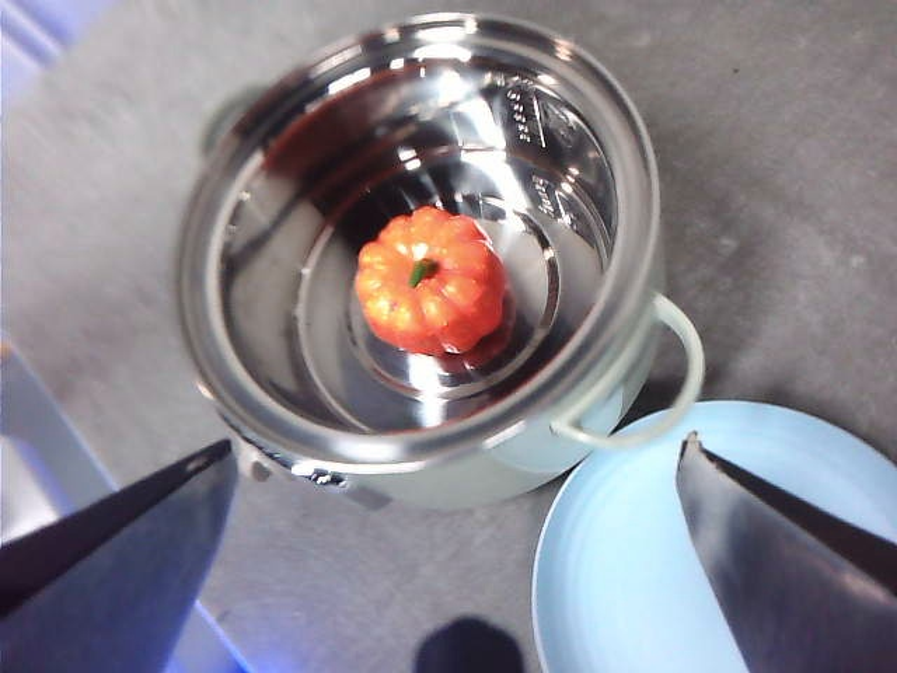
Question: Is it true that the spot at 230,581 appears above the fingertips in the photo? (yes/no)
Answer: No.

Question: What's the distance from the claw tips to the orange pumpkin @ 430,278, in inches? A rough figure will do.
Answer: 7 inches.

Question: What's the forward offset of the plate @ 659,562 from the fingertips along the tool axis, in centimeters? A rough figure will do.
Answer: 15 centimeters.

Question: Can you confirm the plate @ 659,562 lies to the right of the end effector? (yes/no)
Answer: Yes.

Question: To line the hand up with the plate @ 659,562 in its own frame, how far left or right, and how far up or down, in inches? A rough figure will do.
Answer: Right by 4 inches and down by 6 inches.

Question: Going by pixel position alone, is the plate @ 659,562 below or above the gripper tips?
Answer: Below.

